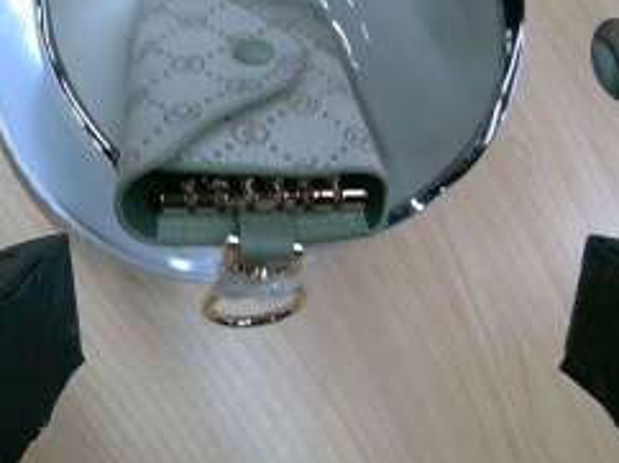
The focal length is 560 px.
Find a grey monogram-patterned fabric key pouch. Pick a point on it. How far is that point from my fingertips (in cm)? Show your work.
Where the fingertips would meet: pixel (319, 254), depth ≈ 11.2 cm
Grey monogram-patterned fabric key pouch: pixel (251, 164), depth ≈ 12.3 cm
Ahead = object depth - fingertip depth = 12.3 - 11.2 = 1.1 cm
Right of the fingertips ≈ -1.4 cm
Down from the fingertips ≈ -1.9 cm
Straight-line distance = sqrt(ahead^2 + right^2 + down^2) = sqrt(1.1^2 + (-1.4)^2 + (-1.9)^2) = 2.6 cm
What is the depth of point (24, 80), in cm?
18.8
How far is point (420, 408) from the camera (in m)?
0.248
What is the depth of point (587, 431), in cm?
28.3
